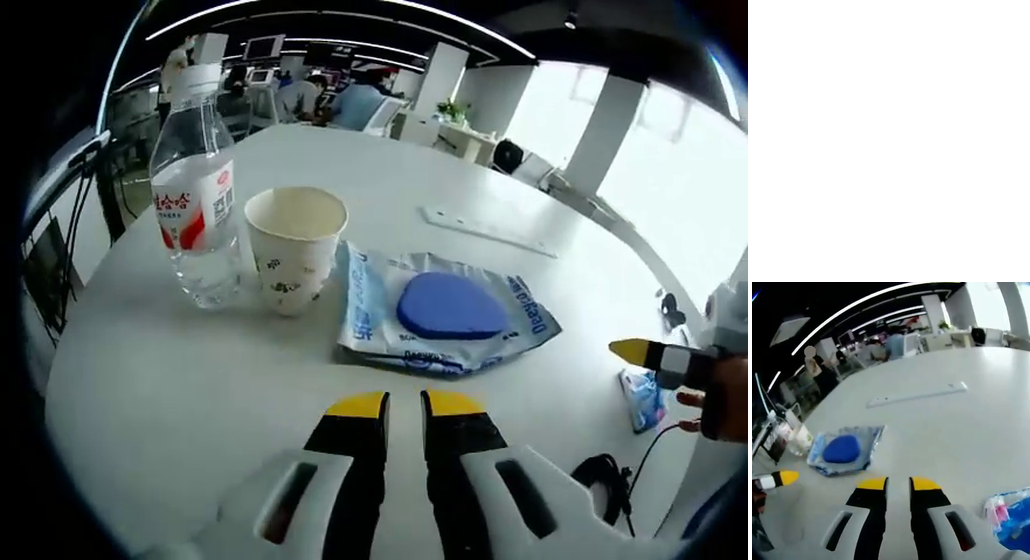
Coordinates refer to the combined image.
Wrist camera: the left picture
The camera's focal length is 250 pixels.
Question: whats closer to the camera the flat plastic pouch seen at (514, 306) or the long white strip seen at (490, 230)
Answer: The flat plastic pouch is closest.

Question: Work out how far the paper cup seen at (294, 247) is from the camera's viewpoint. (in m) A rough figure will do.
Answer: About 0.13 meters.

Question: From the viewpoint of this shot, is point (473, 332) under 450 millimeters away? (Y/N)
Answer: Y

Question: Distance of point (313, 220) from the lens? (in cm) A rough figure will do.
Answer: The camera is 17 centimeters from point (313, 220).

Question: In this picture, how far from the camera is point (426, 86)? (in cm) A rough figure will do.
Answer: The depth is 380 centimeters.

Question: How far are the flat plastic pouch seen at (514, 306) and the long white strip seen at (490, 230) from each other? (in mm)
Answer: Just about 198 millimeters.

